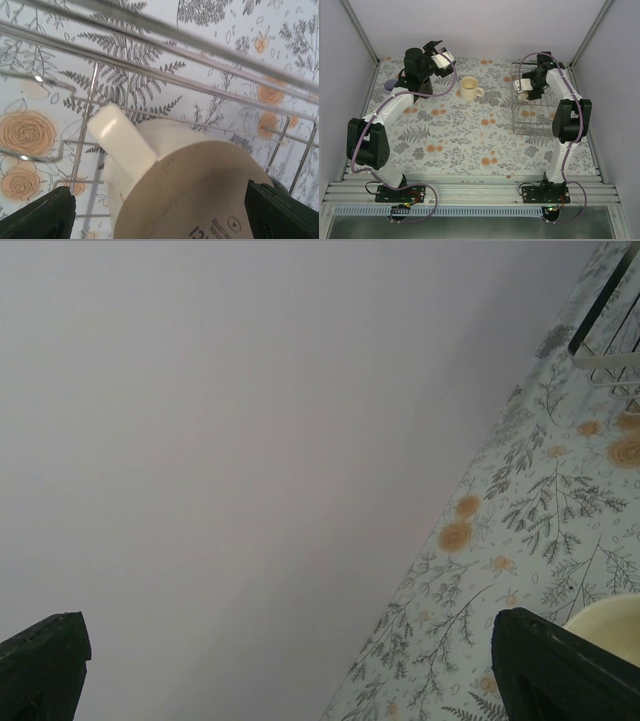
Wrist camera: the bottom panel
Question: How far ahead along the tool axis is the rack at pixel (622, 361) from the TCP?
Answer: About 302 mm

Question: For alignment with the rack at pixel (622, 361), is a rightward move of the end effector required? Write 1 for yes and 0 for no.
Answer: 1

